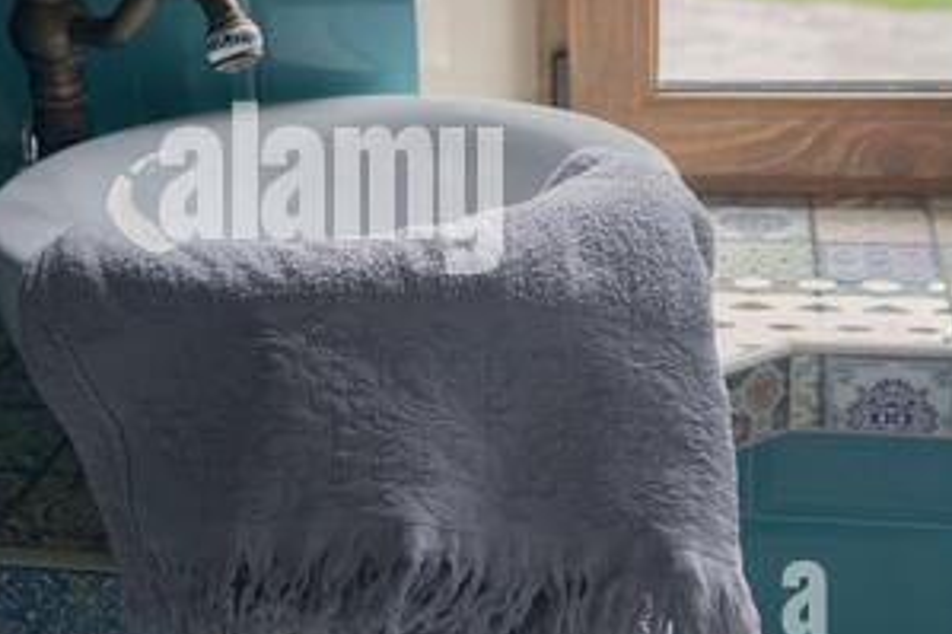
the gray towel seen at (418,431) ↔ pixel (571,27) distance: 2ft
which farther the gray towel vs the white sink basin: the white sink basin
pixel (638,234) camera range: 5ft
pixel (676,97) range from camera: 7ft
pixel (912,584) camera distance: 6ft
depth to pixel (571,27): 6ft
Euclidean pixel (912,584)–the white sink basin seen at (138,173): 2ft
